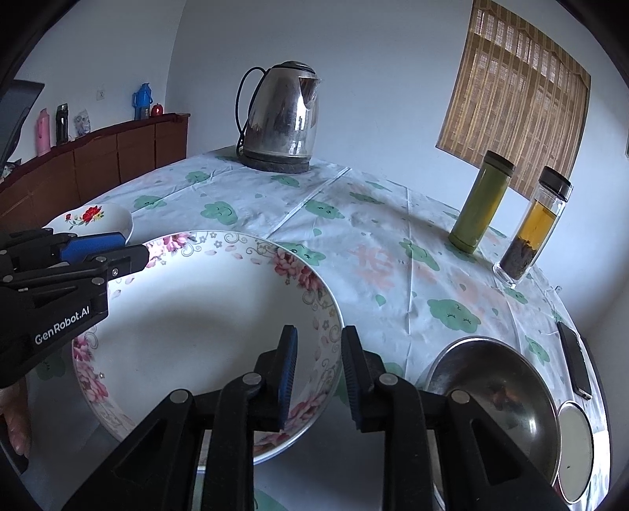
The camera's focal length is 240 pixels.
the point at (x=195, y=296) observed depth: 16.6 cm
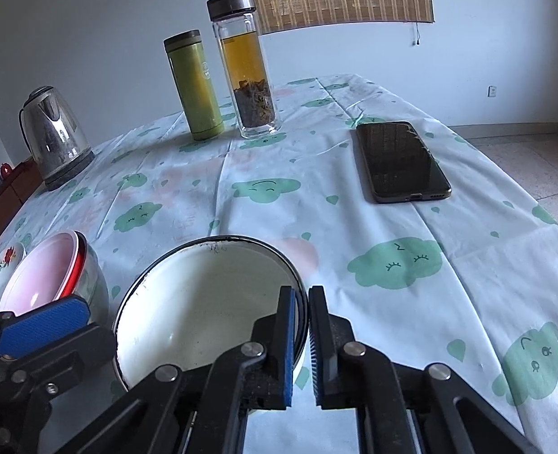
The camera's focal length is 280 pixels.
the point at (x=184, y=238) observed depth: 24.7 cm
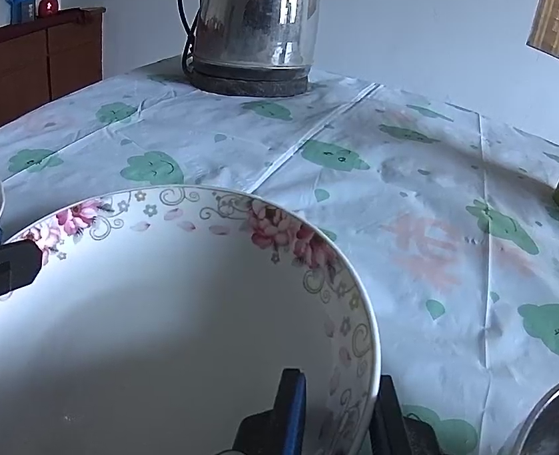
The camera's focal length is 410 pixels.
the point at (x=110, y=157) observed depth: 31.4 cm
